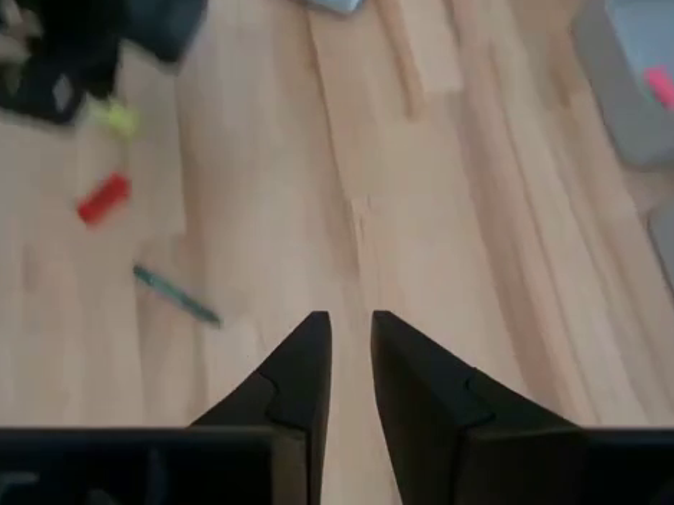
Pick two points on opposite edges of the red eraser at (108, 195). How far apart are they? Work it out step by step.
True size ~ 5.1 cm
Opposite edges: (83, 220), (127, 178)
Apparent size = sqrt((127 - 83)**2 + (220 - 178)**2) = 61 px
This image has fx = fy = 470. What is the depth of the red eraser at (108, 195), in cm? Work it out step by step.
Depth = focal length * true size / apparent size = 470 * 5.1 / 61 = 39.3 cm
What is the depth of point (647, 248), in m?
0.403
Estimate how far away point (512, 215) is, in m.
0.410
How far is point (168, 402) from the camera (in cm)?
36.0
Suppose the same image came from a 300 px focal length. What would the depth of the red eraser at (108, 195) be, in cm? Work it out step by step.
Depth = focal length * true size / apparent size = 300 * 5.1 / 61 = 25.1 cm
